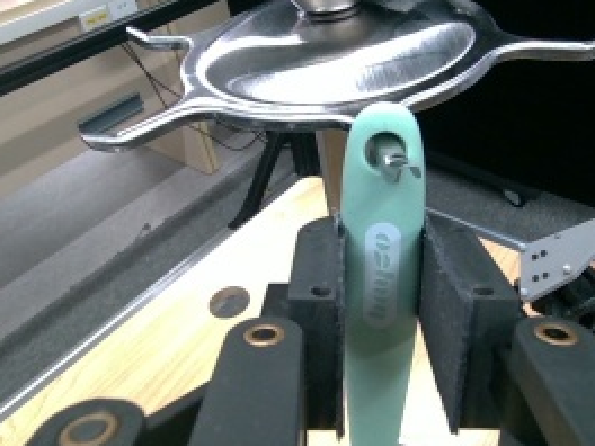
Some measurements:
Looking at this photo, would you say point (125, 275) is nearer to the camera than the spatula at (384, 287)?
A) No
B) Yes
A)
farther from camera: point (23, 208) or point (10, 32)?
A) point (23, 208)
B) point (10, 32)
A)
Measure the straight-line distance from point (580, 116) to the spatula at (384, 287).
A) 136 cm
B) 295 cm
A)
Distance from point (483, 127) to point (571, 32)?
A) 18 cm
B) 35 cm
B)
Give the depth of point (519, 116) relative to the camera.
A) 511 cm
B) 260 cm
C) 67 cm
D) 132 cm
D)
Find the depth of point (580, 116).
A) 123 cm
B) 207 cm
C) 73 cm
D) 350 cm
A)
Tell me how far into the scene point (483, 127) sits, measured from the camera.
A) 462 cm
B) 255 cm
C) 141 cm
C)
